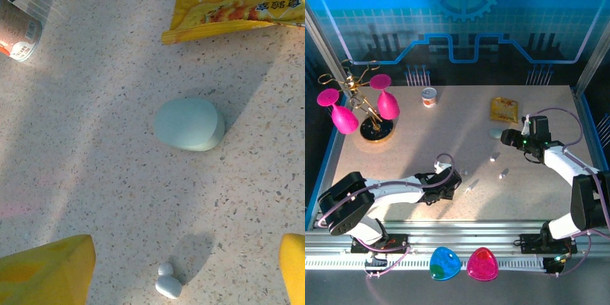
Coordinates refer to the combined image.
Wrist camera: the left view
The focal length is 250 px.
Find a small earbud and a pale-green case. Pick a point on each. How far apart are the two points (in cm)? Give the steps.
Small earbud: at (168, 282), depth ≈ 19.0 cm
Pale-green case: at (189, 124), depth ≈ 19.5 cm
Gap in the image plane ≈ 12.3 cm
Depth gap = 19.5 − 19.0 = 0.5 cm
Total distance = √(gap in the image plane² + depth gap²) = √(12.3² + 0.5²) = 12.3 cm
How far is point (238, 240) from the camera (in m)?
0.18
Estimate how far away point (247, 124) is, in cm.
19.8
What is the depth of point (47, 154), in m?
0.32
